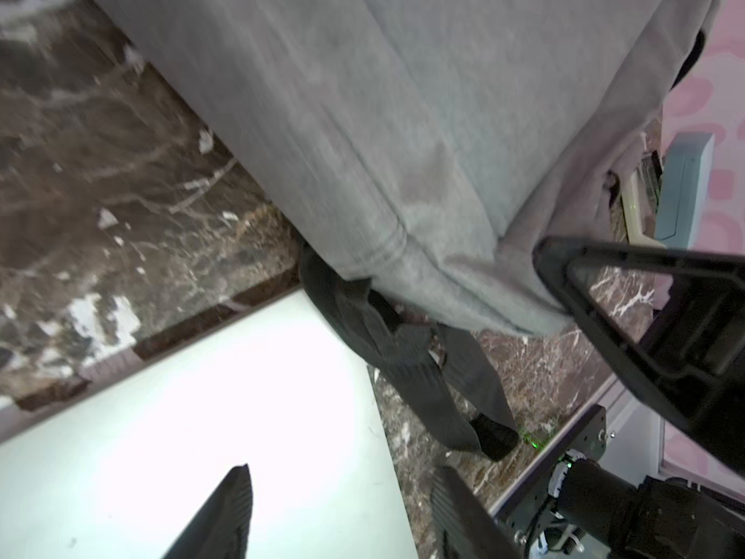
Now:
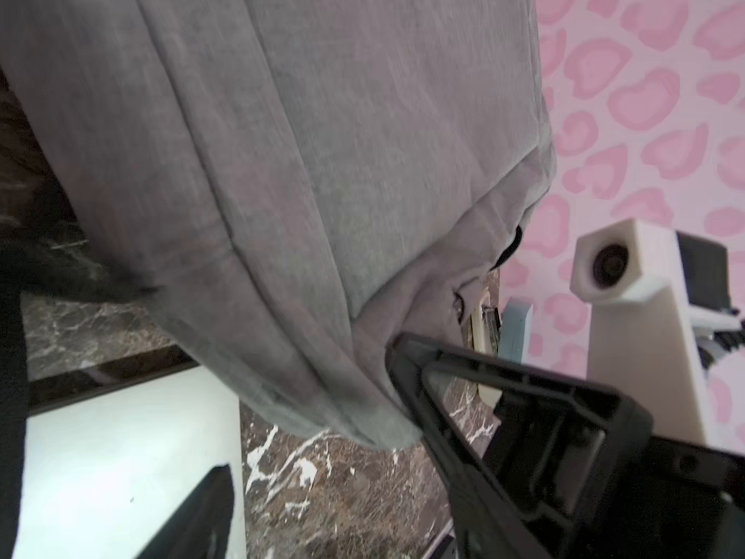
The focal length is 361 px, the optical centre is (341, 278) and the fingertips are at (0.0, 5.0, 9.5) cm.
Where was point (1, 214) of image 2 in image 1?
[127, 194]
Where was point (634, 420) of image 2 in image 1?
out of view
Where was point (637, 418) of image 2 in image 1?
out of view
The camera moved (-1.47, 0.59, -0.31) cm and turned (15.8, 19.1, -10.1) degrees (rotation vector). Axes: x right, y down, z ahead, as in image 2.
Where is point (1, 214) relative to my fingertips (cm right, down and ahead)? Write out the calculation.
Match in image 1: (127, 194)
Lens distortion: small
With the camera's turn undone = (127, 194) rotated by (-15.8, -19.1, 10.1) degrees = (-50, 228)
Parallax in x = -50 − 1 = -51 px
Pixels from centre = -50 − 341 = -391 px
Depth = (focal length × move right − pixels from centre × move ahead) ÷ parallax = (361 × (-1.47) − (-391) × (-0.31)) ÷ (-51) = (-530.67 − 121.21) ÷ (-51) = -651.88 ÷ (-51) = 12.8 cm
Right of the camera ≈ -12.1 cm
Down from the camera ≈ -2.1 cm
Offset = (right, down, depth) − fingertips = (-12.1, -2.1, 12.8) − (0.0, 5.0, 9.5) = (-12.1, -7.1, 3.3) cm
Is that point where the fingertips would close? no
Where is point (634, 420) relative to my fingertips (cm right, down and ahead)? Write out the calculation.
Match in image 1: out of view, so can't triangulate
Estimated depth ≈ 12.1 cm
Right of the camera ≈ 9.9 cm
Down from the camera ≈ 4.5 cm
Offset = (right, down, depth) − fingertips = (9.9, 4.5, 12.1) − (0.0, 5.0, 9.5) = (9.9, -0.5, 2.6) cm
Is that point where the fingertips would close? no
